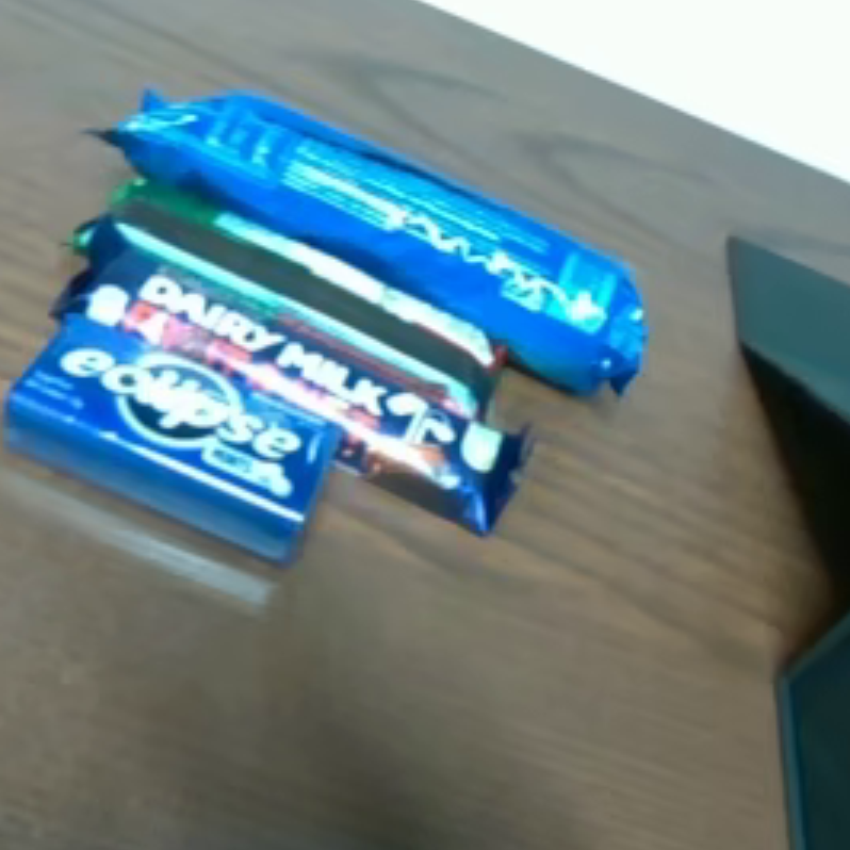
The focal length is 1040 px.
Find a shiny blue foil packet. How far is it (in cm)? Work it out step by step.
Location: (330, 190)
Endpoints: (362, 269), (415, 163)
Span in the image = √((415 - 362)² + (269 - 163)²) = 119 px
Real span ≈ 3.9 cm
Depth = focal length · real span / span in the image = 1040 · 3.9 / 119 = 34.1 cm
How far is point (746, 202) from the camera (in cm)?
49.8
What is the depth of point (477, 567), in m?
0.295
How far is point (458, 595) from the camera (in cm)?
28.6
